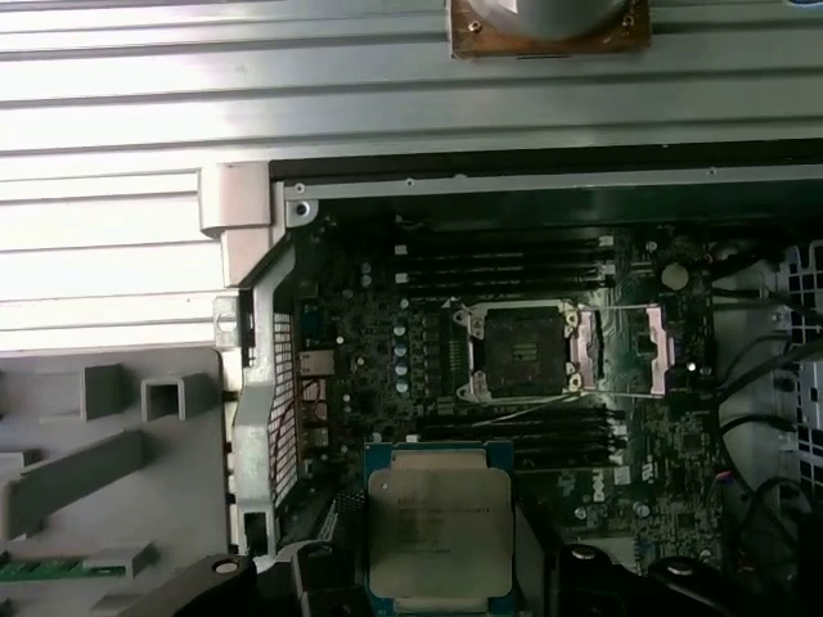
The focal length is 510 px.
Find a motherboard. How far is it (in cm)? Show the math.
Location: (561, 343)
Edges: (301, 393), (710, 400)
Span in pixels = √((710 − 301)² + (400 − 393)²) = 409 px
Actual span ≈ 29.9 cm
Depth = focal length × actual span / span in pixels = 510 × 29.9 / 409 = 37.3 cm
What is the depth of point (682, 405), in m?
0.38
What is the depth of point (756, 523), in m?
0.37
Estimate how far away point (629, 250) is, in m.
0.38
